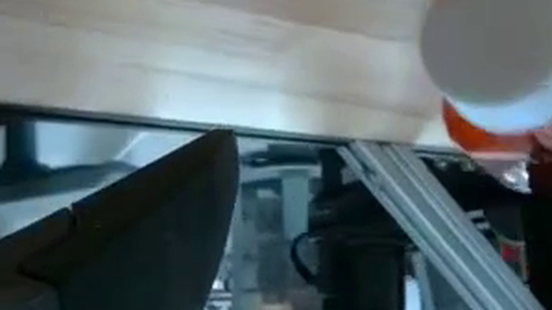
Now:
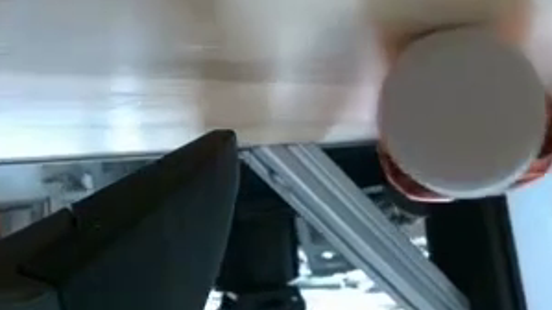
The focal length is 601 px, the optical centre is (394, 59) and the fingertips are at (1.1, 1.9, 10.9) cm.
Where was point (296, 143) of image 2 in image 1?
[391, 141]
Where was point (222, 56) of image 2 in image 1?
out of view
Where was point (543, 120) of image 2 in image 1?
out of view
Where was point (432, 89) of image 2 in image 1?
[474, 18]
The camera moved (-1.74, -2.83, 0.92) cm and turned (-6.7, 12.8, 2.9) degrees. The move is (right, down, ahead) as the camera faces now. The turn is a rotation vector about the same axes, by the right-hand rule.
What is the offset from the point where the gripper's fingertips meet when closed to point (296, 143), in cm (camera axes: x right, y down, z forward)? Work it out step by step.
In image 1: (391, 141)
Lens distortion: small
With the camera's turn undone = (391, 141) rotated by (6.7, -12.8, -2.9) degrees = (257, 75)
Shift in y = 75 − 143 = -68 px
Pixels from centre = 75 − 59 = 16 px
Depth = (focal length × move down − pixels from centre × move ahead) / shift = (601 × (-2.83) − 16 × 0.92) / (-68) = (-1700.83 − 14.72) / (-68) = -1715.55 / (-68) = 25.2 cm
Right of the camera = (x − centre x) × depth / focal length = (296 − 394) × 25.2 / 601 = -4.1 cm
Down from the camera = (y − centre y) × depth / focal length = (143 − 59) × 25.2 / 601 = 3.5 cm
Offset = (right, down, depth) − fingertips = (-4.1, 3.5, 25.2) − (1.1, 1.9, 10.9) = (-5.2, 1.6, 14.3) cm
Would closing now pinch that exact spot? no
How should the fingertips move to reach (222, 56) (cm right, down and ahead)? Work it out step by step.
In image 1: out of view, so can't triangulate
Depth by eye ≈ 11.1 cm
Right of the camera = (x − centre x) × depth / focal length = (222 − 394) × 11.1 / 601 = -3.2 cm
Down from the camera = (y − centre y) × depth / focal length = (56 − 59) × 11.1 / 601 = -0.1 cm
Offset = (right, down, depth) − fingertips = (-3.2, -0.1, 11.1) − (1.1, 1.9, 10.9) = (-4.3, -2.0, 0.2) cm
Would closing now pinch that exact spot? maybe
